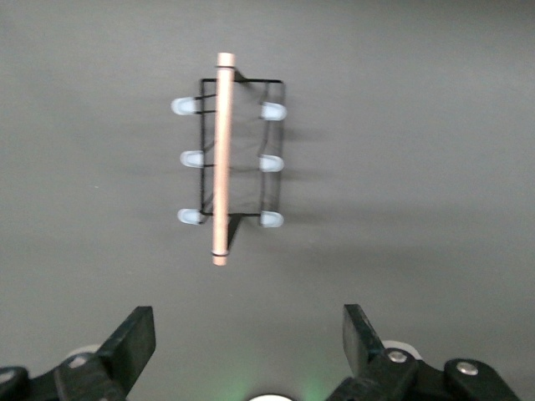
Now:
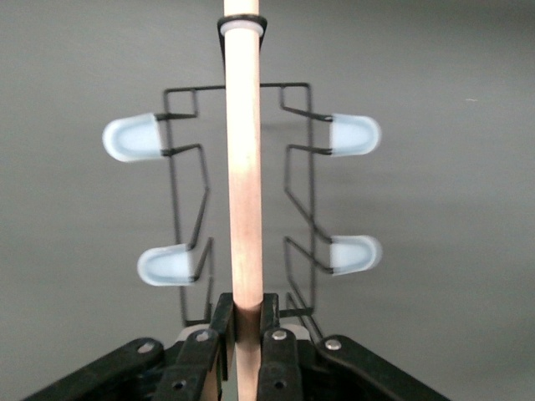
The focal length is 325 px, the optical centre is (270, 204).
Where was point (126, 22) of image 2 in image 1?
[282, 22]
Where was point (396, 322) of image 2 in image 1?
[501, 287]
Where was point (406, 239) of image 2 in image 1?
[515, 210]
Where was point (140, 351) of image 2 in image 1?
on the gripper
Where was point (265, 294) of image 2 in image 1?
on the gripper
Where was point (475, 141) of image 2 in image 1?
out of view
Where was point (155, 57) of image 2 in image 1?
[304, 51]
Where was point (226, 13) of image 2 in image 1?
moved
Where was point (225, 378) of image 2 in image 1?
on the gripper
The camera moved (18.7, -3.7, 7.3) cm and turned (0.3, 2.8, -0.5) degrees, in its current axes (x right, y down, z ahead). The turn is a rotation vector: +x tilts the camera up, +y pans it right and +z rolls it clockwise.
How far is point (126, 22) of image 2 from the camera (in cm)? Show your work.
In image 1: (282, 22)
Lens distortion: small
Without the rotation = (282, 22) rotated by (-0.3, -2.8, 0.5) degrees = (268, 24)
Disparity in x = 268 - 126 = 142 px
Pixels from centre = 268 - 270 = -2 px
Depth = (focal length * move right - pixels from centre * move ahead) / disparity = (325 * 18.7 - (-2) * 7.3) / 142 = (6077.5 - (-14.6)) / 142 = 6092.1 / 142 = 42.9 cm
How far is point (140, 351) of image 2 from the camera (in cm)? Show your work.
In image 1: it moves with the camera, so can't triangulate
Estimated depth: about 10.8 cm
